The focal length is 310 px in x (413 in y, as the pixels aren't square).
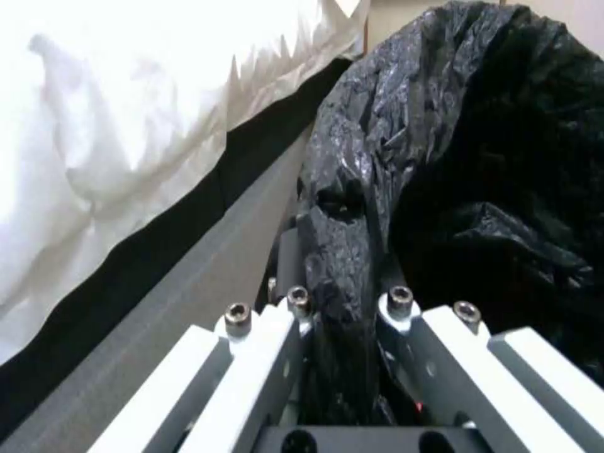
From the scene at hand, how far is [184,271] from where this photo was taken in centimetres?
46.8

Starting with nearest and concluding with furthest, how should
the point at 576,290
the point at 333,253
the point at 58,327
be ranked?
the point at 333,253, the point at 576,290, the point at 58,327

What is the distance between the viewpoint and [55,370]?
337 millimetres

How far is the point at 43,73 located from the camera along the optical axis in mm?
268

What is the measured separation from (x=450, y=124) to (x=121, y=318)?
41.3 centimetres

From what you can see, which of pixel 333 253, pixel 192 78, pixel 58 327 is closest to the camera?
pixel 333 253

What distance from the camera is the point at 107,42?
0.31 m

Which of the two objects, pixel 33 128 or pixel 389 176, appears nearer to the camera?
pixel 389 176

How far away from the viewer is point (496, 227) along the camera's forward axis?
0.20m

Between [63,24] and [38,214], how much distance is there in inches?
5.28

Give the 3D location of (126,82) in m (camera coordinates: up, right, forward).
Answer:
(0.115, -0.187, 0.328)

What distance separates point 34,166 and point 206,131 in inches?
7.93

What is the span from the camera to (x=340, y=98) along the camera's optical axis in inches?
4.96

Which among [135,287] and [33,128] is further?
[135,287]

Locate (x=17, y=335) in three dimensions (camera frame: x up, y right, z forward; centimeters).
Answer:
(-7.4, -25.5, 27.5)

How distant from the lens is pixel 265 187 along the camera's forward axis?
2.197ft

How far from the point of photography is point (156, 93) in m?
0.35

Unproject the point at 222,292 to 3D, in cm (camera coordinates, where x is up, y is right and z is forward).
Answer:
(-8.9, -13.9, 54.7)

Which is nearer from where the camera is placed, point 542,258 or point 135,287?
point 542,258

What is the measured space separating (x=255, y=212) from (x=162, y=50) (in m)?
0.30

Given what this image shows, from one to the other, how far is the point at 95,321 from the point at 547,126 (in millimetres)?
447

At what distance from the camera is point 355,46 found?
105.9 cm

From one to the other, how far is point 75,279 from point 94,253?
0.03 m
